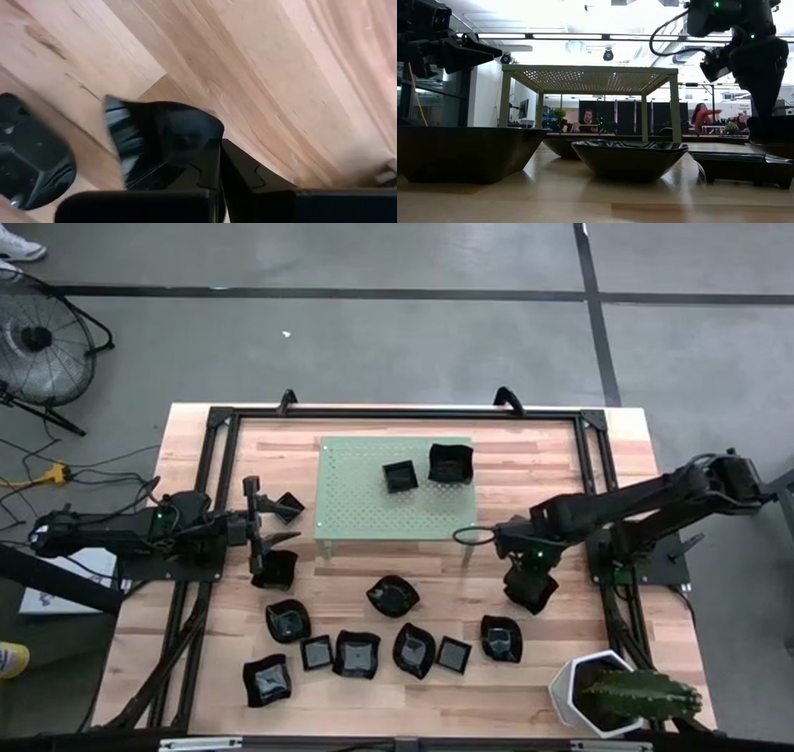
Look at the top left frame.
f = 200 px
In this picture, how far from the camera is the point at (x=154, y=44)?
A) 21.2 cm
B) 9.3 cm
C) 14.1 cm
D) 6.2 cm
C
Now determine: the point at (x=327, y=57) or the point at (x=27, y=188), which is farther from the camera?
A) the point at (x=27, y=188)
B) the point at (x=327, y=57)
A
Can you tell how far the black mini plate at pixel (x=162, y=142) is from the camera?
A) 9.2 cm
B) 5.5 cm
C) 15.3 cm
C
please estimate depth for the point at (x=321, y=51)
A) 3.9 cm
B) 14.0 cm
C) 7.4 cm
B
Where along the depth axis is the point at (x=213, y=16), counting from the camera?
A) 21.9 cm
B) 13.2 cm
B
